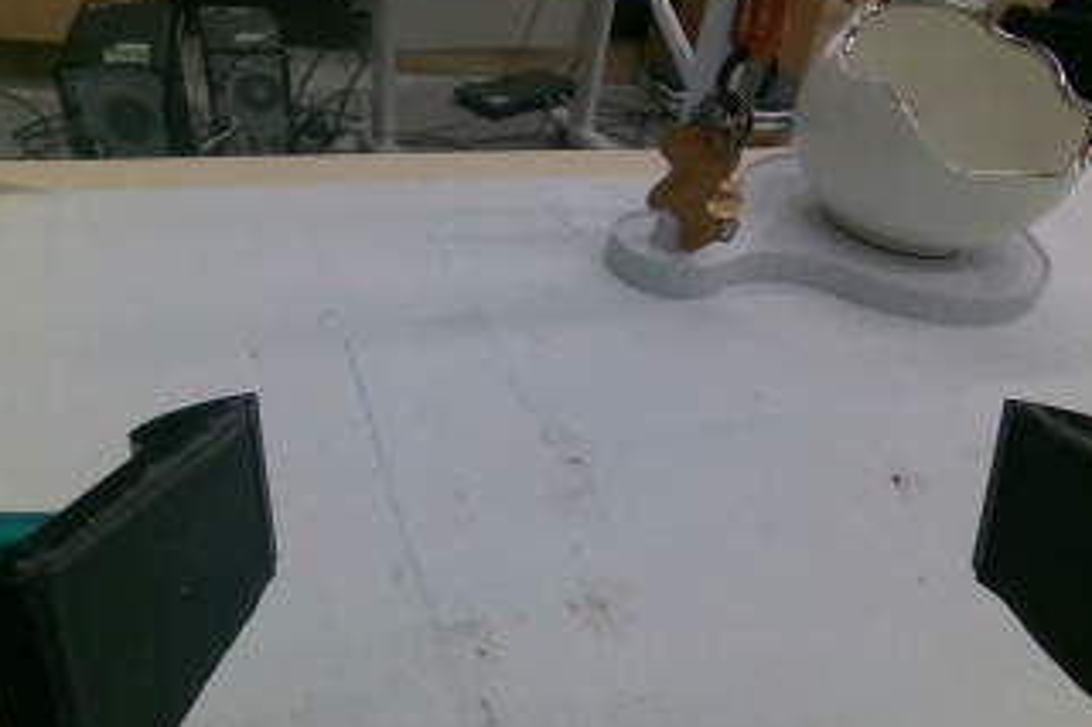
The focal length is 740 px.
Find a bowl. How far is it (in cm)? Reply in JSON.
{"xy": [950, 131], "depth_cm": 40.5}
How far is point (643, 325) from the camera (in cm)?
31.3
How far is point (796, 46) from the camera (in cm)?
214.3
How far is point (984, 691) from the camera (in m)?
0.200
